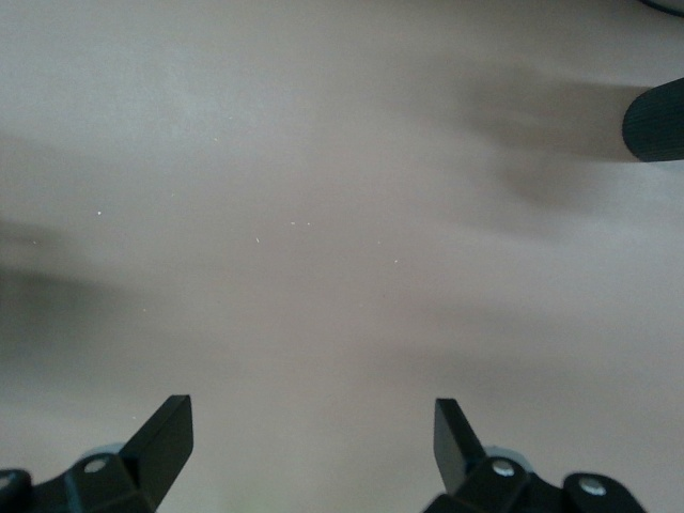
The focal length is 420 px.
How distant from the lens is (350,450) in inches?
24.62

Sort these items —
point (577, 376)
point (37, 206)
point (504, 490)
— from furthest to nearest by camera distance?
point (577, 376), point (37, 206), point (504, 490)

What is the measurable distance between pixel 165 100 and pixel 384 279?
1.231ft

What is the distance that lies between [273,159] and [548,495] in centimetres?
50.8

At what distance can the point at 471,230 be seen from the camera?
22.29 inches

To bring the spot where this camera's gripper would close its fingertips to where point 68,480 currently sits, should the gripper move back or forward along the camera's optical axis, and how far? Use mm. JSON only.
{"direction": "back", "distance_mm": 63}

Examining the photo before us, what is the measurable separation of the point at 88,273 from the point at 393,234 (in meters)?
0.431

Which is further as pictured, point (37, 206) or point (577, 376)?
point (577, 376)

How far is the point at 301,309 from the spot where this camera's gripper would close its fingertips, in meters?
0.425

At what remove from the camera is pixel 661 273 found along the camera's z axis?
57.7 cm

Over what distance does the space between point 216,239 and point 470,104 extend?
0.385 m

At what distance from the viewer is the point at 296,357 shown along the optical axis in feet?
1.964

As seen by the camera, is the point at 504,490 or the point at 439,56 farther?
the point at 439,56

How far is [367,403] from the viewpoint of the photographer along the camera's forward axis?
24.08 inches

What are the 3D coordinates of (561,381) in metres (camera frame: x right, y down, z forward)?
(0.320, 0.181, 0.605)

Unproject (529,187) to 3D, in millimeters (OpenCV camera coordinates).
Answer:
(250, -95, 556)

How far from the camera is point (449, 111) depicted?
21.20 inches

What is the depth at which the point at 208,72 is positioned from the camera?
20.87 inches

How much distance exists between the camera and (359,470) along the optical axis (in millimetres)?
631

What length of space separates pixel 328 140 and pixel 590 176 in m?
0.355

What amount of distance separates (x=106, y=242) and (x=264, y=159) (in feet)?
0.817

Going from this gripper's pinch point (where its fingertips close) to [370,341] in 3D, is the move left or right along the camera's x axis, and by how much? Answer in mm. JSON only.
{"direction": "right", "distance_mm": 48}

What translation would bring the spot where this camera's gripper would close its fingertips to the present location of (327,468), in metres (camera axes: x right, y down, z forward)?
(-0.015, 0.263, 0.467)

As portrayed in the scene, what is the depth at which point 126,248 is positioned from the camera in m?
0.570

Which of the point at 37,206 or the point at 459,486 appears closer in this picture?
the point at 459,486

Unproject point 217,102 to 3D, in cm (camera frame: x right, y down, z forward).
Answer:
(-16.6, -20.3, 53.6)

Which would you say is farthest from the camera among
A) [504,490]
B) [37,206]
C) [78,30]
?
[37,206]
